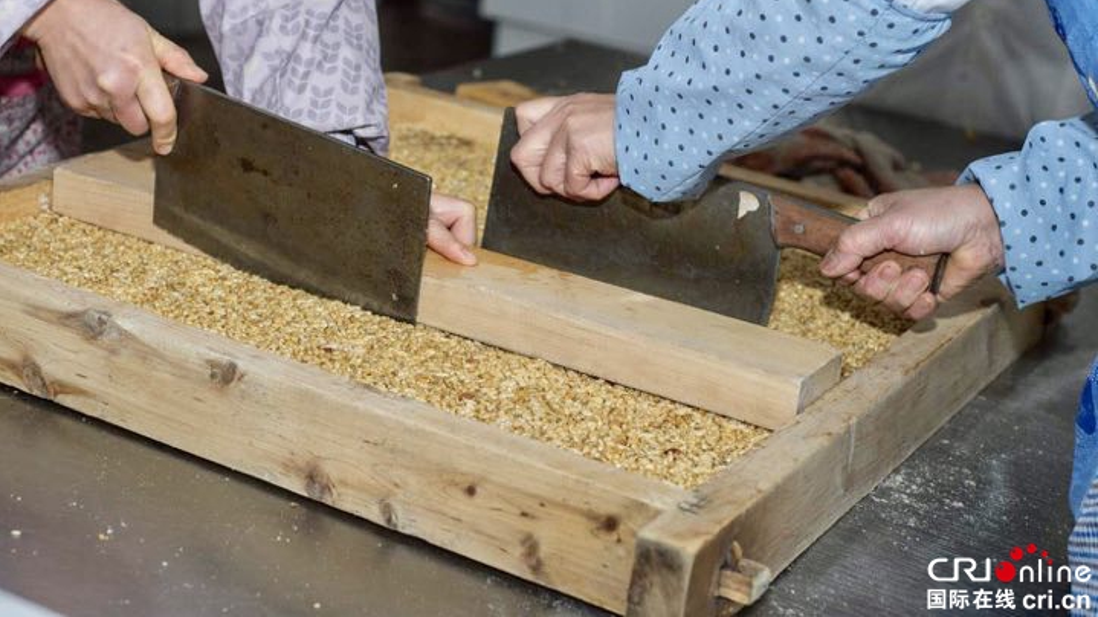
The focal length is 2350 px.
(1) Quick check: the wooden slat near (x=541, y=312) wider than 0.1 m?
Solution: Nope.
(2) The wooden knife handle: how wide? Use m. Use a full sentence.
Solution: A gripper closing on the wooden knife handle needs an opening of about 0.03 m.
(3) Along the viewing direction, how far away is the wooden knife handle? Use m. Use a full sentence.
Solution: Along the camera's viewing axis, the wooden knife handle is 1.54 m out.
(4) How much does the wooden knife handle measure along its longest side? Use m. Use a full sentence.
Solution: The longest measurement of the wooden knife handle is around 0.12 m.
